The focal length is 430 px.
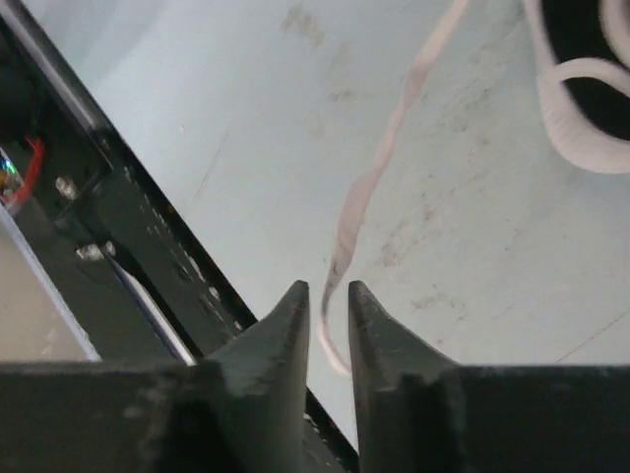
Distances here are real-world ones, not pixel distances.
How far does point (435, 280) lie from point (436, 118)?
0.104 meters

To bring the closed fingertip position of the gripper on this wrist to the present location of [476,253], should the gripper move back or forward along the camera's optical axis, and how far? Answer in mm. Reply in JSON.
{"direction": "forward", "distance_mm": 114}

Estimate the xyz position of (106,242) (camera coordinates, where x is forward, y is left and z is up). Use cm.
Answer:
(35.2, 17.0, -0.5)

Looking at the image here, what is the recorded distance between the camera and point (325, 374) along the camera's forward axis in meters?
0.296

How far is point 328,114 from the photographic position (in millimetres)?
294

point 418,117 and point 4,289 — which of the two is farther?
point 4,289

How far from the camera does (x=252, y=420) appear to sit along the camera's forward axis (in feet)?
0.158

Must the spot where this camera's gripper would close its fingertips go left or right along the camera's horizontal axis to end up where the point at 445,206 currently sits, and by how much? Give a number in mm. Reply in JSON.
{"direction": "right", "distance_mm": 79}

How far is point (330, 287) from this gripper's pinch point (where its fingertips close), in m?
0.146

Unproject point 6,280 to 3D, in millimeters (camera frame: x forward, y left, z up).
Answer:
(387, 277, -39)

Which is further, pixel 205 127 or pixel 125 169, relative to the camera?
pixel 125 169

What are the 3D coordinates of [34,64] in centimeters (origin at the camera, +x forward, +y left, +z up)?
(37.2, 24.3, 14.9)

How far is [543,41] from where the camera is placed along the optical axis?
0.688ft

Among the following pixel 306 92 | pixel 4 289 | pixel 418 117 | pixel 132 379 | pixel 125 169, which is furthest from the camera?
pixel 4 289

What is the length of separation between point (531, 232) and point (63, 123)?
14.61 inches

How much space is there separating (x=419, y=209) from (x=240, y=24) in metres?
0.191

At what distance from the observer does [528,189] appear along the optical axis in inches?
9.97

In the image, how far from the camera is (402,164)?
27.8cm

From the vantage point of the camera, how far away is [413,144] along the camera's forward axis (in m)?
0.276

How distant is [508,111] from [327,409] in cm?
23.0

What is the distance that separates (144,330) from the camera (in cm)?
33.8

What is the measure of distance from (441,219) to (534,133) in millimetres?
75

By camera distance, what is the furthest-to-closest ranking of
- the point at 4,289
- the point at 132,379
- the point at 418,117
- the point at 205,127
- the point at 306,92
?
the point at 4,289 → the point at 205,127 → the point at 306,92 → the point at 418,117 → the point at 132,379

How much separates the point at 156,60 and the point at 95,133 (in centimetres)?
7.9

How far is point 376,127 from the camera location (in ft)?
0.930

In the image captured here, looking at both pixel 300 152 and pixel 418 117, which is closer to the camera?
pixel 418 117

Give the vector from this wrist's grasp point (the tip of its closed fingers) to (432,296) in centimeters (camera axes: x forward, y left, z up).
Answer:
(12.3, -7.2, -2.1)
